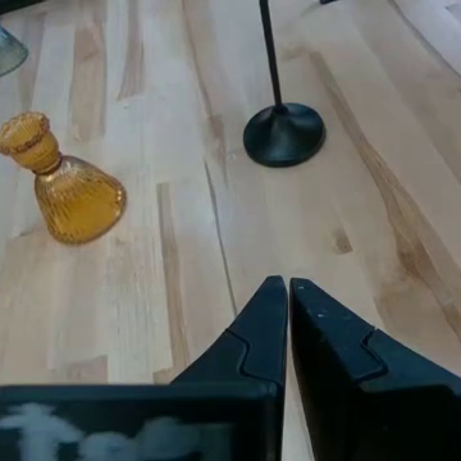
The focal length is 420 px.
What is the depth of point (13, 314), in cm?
30.4
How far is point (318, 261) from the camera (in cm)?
28.1
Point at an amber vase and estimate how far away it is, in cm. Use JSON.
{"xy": [80, 194], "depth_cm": 31.3}
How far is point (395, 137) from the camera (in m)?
0.327
